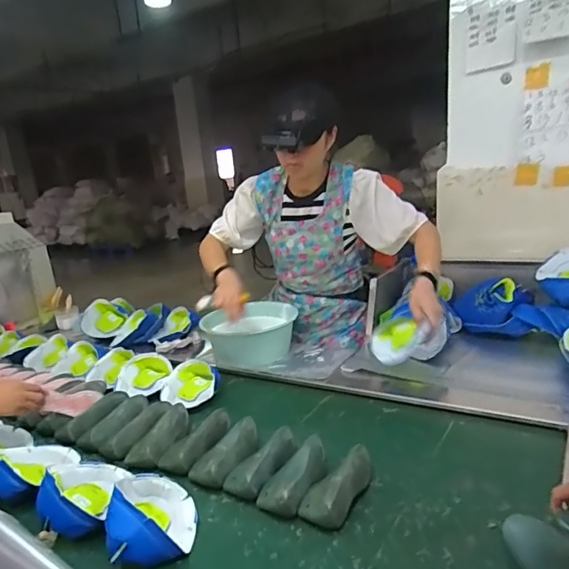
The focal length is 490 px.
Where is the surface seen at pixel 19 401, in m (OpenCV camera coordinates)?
(-0.614, 0.270, 1.066)

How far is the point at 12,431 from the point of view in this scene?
1143mm

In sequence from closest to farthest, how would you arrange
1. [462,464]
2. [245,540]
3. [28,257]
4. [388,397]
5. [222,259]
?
[245,540]
[462,464]
[388,397]
[222,259]
[28,257]

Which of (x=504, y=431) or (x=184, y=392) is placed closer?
(x=504, y=431)

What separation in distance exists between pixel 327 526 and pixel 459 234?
1239 millimetres

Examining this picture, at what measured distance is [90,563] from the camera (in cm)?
72.7

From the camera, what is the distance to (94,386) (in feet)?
4.468

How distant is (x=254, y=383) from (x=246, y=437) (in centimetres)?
38.4

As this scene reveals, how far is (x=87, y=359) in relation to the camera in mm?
1574

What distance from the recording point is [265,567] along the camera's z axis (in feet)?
2.361

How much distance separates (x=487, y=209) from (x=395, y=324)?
0.663 m

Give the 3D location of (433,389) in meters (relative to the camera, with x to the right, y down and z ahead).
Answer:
(0.394, 0.285, 1.305)

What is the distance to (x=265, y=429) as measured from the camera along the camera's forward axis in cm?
120.5

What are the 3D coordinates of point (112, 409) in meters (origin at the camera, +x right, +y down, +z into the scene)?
(-0.442, 0.320, 1.194)

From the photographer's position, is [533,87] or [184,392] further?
[533,87]

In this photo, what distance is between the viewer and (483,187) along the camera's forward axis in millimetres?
1710

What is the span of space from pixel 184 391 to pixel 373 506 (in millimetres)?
633

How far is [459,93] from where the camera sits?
174.5 centimetres

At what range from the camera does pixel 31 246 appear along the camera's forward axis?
2.162 m

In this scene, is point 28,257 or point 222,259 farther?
point 28,257

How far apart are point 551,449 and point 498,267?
83.1cm

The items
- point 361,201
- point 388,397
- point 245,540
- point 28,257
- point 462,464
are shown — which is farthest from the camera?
point 28,257

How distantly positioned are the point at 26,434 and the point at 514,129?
1698mm
